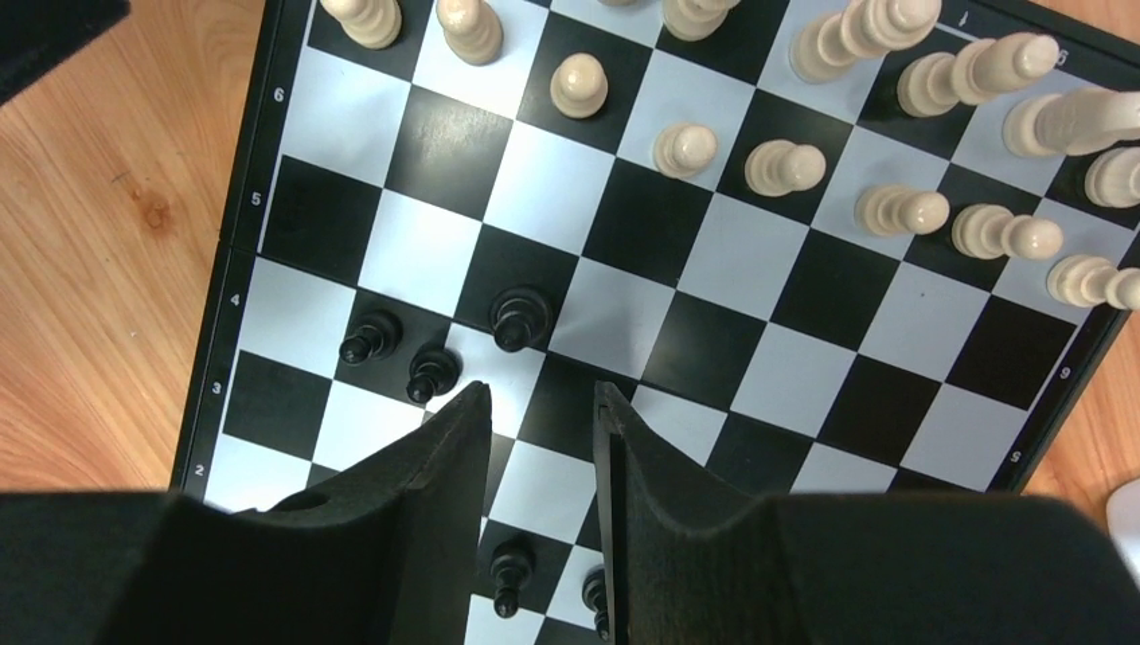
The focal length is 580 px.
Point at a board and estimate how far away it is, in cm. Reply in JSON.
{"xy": [699, 262], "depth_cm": 17.7}
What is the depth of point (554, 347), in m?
0.184
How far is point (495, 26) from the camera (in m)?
0.152
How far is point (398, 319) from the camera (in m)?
0.183
